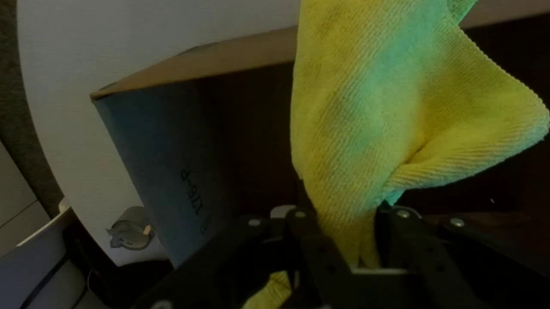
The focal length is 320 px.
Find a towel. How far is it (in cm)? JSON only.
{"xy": [365, 107], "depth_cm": 13.6}
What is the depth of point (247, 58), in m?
0.28
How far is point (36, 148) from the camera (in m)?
1.59
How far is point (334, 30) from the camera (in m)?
0.14
